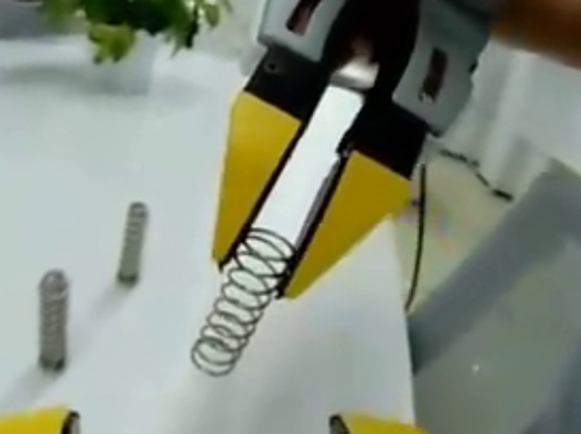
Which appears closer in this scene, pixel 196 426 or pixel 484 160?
pixel 196 426

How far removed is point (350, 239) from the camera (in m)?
0.127

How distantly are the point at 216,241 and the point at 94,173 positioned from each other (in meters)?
0.365

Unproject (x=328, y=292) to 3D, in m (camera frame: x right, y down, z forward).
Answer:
(0.031, 0.060, 0.357)

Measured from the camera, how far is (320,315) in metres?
0.323

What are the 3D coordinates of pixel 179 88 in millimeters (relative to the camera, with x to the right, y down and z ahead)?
(-251, -300, 992)

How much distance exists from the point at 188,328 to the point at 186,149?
36.1cm

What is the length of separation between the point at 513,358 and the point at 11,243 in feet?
1.239

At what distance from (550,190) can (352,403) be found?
210 mm

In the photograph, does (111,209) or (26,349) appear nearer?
(26,349)

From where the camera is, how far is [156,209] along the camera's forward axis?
402mm

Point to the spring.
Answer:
(239,303)

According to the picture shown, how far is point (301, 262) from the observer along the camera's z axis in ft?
0.409

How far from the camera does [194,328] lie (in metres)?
0.269

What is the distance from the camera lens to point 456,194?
3.868 m

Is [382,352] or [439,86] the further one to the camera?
[382,352]

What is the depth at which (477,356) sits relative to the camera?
313 millimetres

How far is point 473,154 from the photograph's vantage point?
15.342 ft
